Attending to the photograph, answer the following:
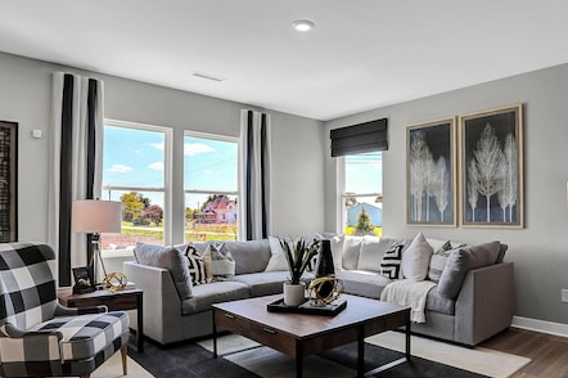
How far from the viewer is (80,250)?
4267 mm

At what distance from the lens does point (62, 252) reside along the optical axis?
420cm

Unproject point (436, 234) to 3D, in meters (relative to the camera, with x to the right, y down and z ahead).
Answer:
(1.83, 0.55, 4.88)

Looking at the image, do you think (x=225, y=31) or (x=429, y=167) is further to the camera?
(x=429, y=167)

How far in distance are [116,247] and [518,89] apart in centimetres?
453

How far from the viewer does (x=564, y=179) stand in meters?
3.84

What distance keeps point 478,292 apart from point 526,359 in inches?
24.2

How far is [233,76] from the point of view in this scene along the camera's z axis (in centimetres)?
456

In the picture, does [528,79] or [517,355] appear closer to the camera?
[517,355]

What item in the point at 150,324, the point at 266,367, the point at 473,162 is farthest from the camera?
the point at 473,162

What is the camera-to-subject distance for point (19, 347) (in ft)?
8.13

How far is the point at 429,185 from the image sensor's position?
4.98 m

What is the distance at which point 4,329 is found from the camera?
2.52 meters

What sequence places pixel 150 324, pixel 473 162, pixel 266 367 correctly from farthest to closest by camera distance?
1. pixel 473 162
2. pixel 150 324
3. pixel 266 367

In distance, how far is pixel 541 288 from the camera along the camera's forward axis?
12.9 ft

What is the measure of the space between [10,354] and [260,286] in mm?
2248

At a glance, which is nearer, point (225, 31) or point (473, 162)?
point (225, 31)

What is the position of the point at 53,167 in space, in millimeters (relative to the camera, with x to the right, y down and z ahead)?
(-2174, -192, 4233)

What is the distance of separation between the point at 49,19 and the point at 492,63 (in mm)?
3758

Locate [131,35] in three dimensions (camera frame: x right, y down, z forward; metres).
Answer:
(-1.21, -1.23, 3.58)

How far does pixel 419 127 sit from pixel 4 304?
4409mm

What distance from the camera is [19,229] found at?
4.04m

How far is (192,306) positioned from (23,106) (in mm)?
2429
